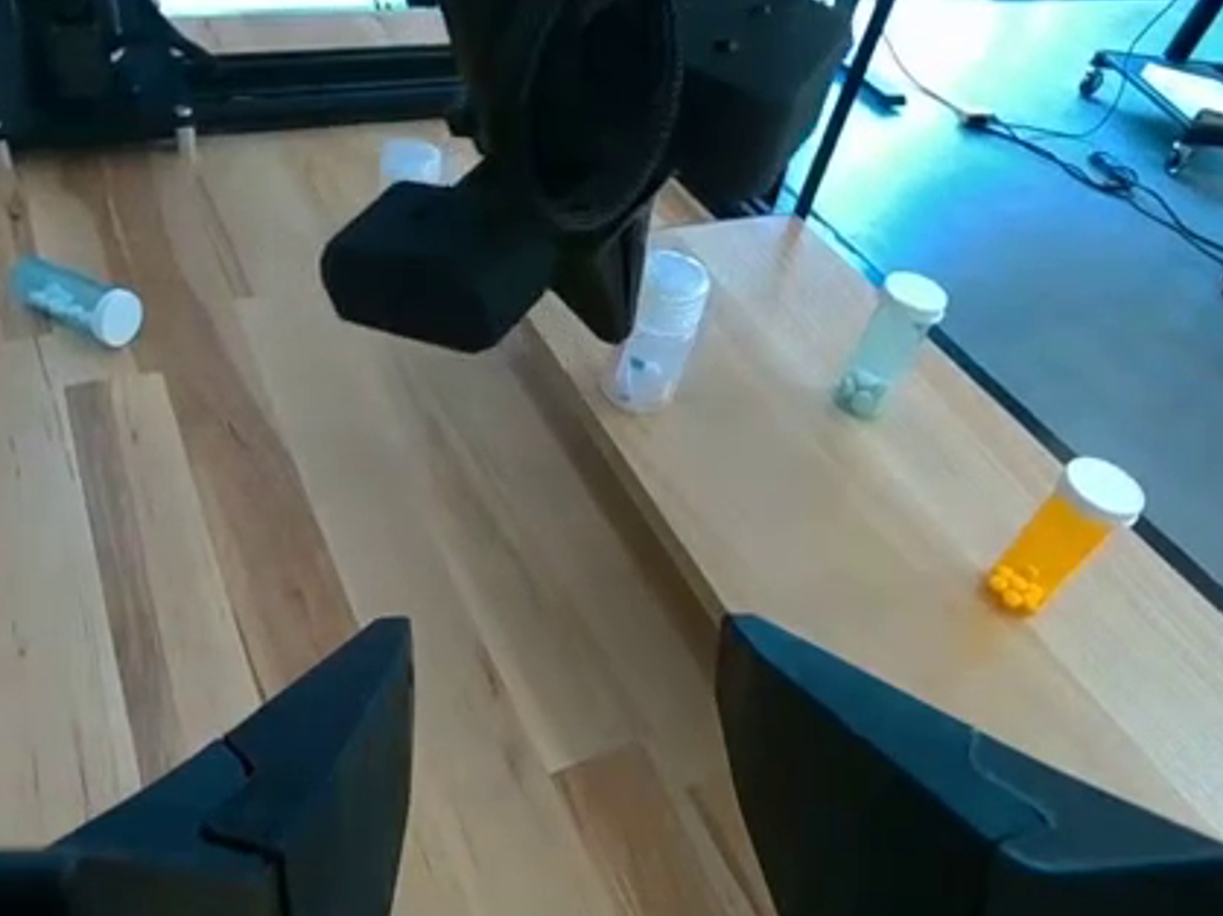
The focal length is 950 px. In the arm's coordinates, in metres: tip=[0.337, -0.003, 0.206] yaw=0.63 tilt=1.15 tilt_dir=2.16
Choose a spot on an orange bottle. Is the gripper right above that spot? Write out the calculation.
Orange bottle: at (1061, 538)
Where the gripper would land: below the picture
Gap right in the picture ≈ 0.203 m
Gap up in the picture ≈ 0.159 m
Picture right, in the arm's axes = (cos(yaw), sin(yaw)) = (cos(0.63), sin(0.63)) = (0.808, 0.589)
Picture up, in the arm's axes = (-sin(yaw), cos(yaw)) = (-0.589, 0.808)
Move = gap right × picture right + gap up × picture up = 0.203 × (0.808, 0.589) + 0.159 × (-0.589, 0.808) = (0.070, 0.248) m
New position = tip + move = (0.337, -0.003) + (0.070, 0.248) = (0.407, 0.245) m
Distance to move = √(0.070² + 0.248²) = 0.258 m
Lined up (within 0.02 m)? 0.258 ≥ 0.02, so no
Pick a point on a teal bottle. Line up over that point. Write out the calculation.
Teal bottle: at (882, 345)
Where the gripper would land: below the picture
Gap right in the picture ≈ 0.171 m
Gap up in the picture ≈ 0.268 m
Picture right, in the arm's axes = (cos(yaw), sin(yaw)) = (cos(0.63), sin(0.63)) = (0.808, 0.589)
Picture up, in the arm's axes = (-sin(yaw), cos(yaw)) = (-0.589, 0.808)
Move = gap right × picture right + gap up × picture up = 0.171 × (0.808, 0.589) + 0.268 × (-0.589, 0.808) = (-0.020, 0.317) m
New position = tip + move = (0.337, -0.003) + (-0.020, 0.317) = (0.317, 0.314) m
Distance to move = √((-0.020)² + 0.317²) = 0.318 m
Lined up to begin with (within 0.02 m)? 0.318 ≥ 0.02, so no
